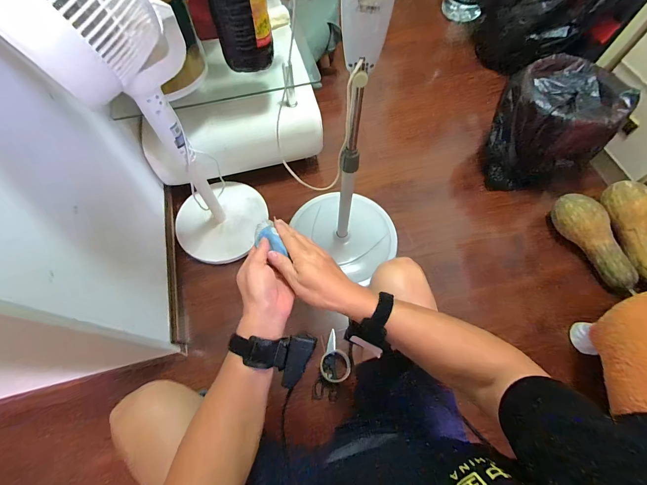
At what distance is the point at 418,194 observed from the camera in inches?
88.32

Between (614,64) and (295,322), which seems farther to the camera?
(614,64)

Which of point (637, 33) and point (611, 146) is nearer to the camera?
point (637, 33)

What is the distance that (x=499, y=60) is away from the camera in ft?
4.570

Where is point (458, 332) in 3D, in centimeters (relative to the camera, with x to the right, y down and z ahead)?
(17.0, 11.3, 37.3)

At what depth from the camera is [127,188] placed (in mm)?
826

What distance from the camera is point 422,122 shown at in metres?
1.975

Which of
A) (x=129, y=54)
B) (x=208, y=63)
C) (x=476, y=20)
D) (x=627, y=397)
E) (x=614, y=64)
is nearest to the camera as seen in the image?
(x=129, y=54)

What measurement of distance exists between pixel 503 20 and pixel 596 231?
97.5 cm

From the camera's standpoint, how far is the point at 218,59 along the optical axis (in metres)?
0.903

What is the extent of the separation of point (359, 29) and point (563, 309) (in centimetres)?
126.1

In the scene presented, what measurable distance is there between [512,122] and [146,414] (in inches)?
49.62

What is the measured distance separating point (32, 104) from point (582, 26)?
1.735m

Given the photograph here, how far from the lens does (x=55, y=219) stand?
557mm

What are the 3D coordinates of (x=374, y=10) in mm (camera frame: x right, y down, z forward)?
(71, -321, 409)

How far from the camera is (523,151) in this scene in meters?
1.018

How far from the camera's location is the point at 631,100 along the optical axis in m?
0.883

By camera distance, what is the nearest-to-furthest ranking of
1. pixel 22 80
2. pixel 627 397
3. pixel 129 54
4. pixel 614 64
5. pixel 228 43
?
pixel 129 54
pixel 22 80
pixel 627 397
pixel 228 43
pixel 614 64

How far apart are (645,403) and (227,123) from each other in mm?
1256

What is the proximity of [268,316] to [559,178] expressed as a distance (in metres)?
1.139

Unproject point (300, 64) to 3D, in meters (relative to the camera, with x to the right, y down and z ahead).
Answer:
(-0.082, -0.634, 1.060)

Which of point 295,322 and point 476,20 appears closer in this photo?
point 295,322

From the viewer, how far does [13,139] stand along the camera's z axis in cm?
49.3
